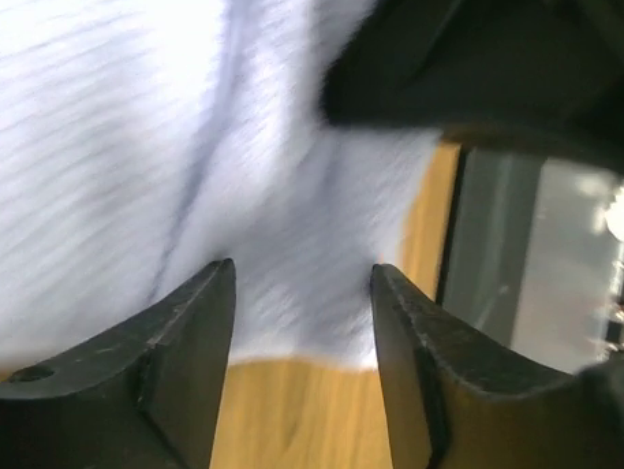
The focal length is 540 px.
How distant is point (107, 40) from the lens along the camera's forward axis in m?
0.129

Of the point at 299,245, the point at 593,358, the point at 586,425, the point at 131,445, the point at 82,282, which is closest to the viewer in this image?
the point at 586,425

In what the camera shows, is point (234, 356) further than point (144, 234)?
Yes

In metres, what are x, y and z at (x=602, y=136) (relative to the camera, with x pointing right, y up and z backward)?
(0.054, 0.018, -0.096)

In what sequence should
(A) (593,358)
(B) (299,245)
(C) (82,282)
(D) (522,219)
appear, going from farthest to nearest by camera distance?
(A) (593,358) > (D) (522,219) > (B) (299,245) > (C) (82,282)

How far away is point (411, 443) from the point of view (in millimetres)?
87

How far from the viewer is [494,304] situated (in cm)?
37.0

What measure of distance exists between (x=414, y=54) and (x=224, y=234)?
77 mm

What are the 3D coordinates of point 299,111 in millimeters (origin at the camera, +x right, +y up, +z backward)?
(-4, 38, -163)

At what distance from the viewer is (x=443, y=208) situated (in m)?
0.292

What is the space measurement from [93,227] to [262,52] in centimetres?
6.8

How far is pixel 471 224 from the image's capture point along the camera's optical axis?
0.323m

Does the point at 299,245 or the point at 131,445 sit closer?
the point at 131,445

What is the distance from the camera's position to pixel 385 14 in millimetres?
142

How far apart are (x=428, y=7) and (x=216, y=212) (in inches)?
3.23

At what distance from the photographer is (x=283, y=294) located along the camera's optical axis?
179 mm

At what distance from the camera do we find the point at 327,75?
161 millimetres

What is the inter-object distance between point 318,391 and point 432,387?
16.5cm

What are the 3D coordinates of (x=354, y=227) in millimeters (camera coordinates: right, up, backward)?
(14, 2, -172)

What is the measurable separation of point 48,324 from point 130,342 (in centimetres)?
5.5

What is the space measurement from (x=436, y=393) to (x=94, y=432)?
42 millimetres

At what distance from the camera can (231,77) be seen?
15.5cm
